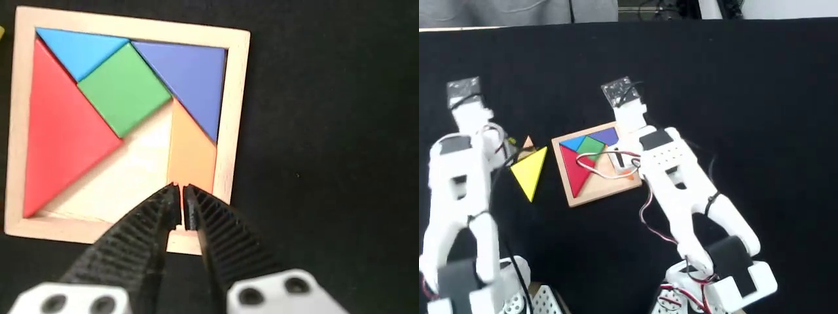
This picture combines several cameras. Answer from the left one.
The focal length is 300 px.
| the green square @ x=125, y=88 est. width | 3.6 cm |
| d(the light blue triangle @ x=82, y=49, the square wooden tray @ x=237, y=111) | 8.8 cm |
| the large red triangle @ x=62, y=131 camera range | 16.2 cm |
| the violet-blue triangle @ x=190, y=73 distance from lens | 15.7 cm |
